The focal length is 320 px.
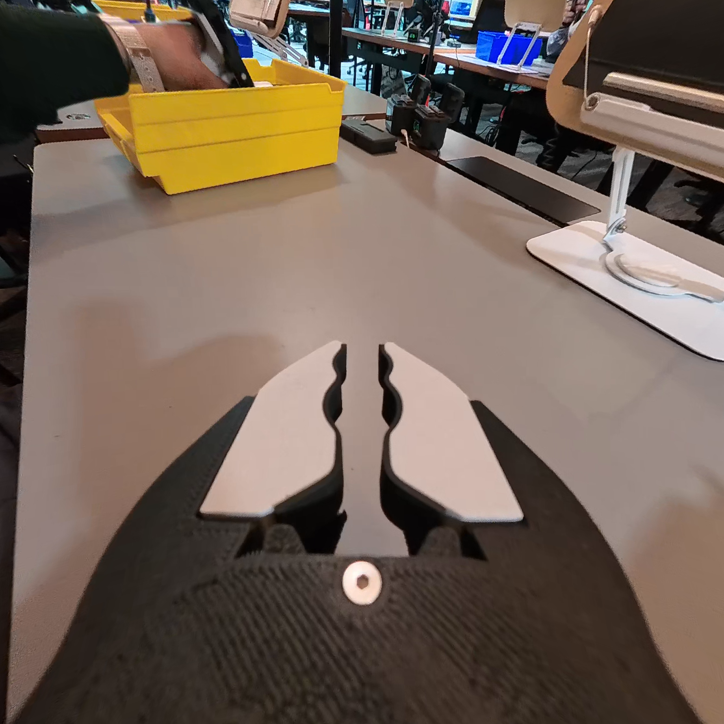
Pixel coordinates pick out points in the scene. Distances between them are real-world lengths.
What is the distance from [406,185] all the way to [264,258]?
28.2cm

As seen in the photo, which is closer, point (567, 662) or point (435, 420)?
point (567, 662)

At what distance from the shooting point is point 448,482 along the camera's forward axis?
71 millimetres

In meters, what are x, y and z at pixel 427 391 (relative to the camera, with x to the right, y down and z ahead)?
(0.021, 0.009, 0.100)

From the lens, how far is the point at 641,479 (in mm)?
199

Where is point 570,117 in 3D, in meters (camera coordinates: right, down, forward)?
(0.198, -0.233, 0.301)

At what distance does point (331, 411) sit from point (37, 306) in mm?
311

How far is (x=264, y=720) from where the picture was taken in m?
0.038

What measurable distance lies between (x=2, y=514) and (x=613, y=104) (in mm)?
528

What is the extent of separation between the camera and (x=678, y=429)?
22.7 centimetres

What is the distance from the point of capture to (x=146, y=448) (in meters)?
0.192

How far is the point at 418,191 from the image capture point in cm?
47.7

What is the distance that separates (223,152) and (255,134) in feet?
0.161

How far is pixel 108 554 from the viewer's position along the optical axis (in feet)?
0.188

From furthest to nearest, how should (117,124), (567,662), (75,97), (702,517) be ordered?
1. (117,124)
2. (75,97)
3. (702,517)
4. (567,662)

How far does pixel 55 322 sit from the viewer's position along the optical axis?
0.253 m

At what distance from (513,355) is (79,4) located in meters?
1.284

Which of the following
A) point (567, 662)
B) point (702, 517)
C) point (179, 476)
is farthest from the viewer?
point (702, 517)

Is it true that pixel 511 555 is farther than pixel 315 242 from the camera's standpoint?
No

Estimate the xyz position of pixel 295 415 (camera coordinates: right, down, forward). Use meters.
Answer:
(-0.019, 0.015, 0.089)

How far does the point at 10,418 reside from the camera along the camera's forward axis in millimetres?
289

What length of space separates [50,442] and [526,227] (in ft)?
1.715

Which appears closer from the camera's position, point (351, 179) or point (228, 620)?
point (228, 620)
